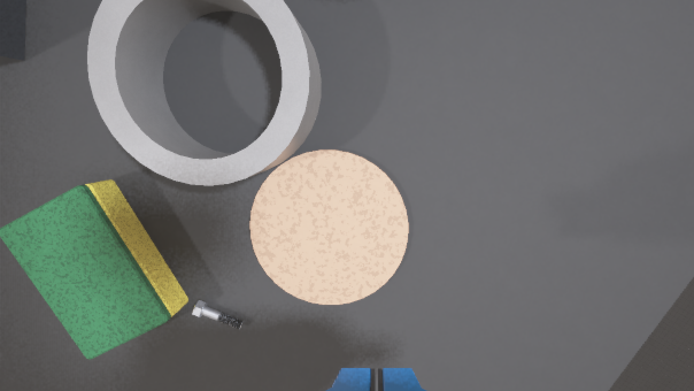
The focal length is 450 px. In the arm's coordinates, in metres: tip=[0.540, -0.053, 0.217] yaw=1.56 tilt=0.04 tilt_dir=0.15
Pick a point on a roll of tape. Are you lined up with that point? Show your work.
Roll of tape: at (146, 41)
Spot straight below the gripper: (375, 264)
Offset right in the picture: about -0.113 m
Offset up in the picture: about 0.121 m
Picture right, in the arm's axes = (cos(yaw), sin(yaw)) = (cos(1.56), sin(1.56)) = (0.011, 1.000)
Picture up, in the arm's axes = (-sin(yaw), cos(yaw)) = (-1.000, 0.011)
Move = offset right * picture right + offset up * picture up = -0.113 * (0.011, 1.000) + 0.121 * (-1.000, 0.011) = (-0.122, -0.112) m
New position = tip + move = (0.540, -0.053) + (-0.122, -0.112) = (0.418, -0.165) m
Distance to move = sqrt((-0.122)^2 + (-0.112)^2) = 0.166 m
Lined up (within 0.02 m)? 0.166 >= 0.02, so no
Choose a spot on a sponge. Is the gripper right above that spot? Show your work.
Sponge: at (95, 267)
Spot straight below the gripper: (375, 264)
Offset right in the picture: about -0.151 m
Offset up in the picture: about 0.006 m
Picture right, in the arm's axes = (cos(yaw), sin(yaw)) = (cos(1.56), sin(1.56)) = (0.011, 1.000)
Picture up, in the arm's axes = (-sin(yaw), cos(yaw)) = (-1.000, 0.011)
Move = offset right * picture right + offset up * picture up = -0.151 * (0.011, 1.000) + 0.006 * (-1.000, 0.011) = (-0.008, -0.151) m
New position = tip + move = (0.540, -0.053) + (-0.008, -0.151) = (0.532, -0.204) m
Distance to move = sqrt((-0.008)^2 + (-0.151)^2) = 0.151 m
Lined up (within 0.02 m)? 0.151 >= 0.02, so no
